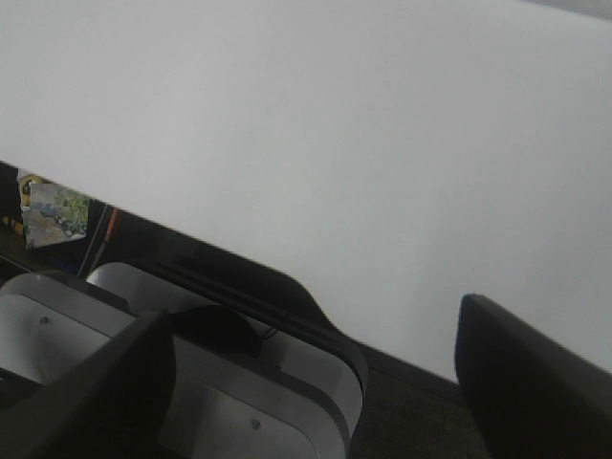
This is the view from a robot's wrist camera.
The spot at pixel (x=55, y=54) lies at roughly 15 inches from the camera.
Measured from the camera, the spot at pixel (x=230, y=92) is 14 inches away.
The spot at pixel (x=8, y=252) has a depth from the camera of 33 inches.
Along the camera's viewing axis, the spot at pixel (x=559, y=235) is 12 inches out.
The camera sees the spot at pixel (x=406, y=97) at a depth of 13 inches.
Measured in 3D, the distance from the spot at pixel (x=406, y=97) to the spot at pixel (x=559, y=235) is 5 inches.
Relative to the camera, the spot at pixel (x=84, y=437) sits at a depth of 3 inches.
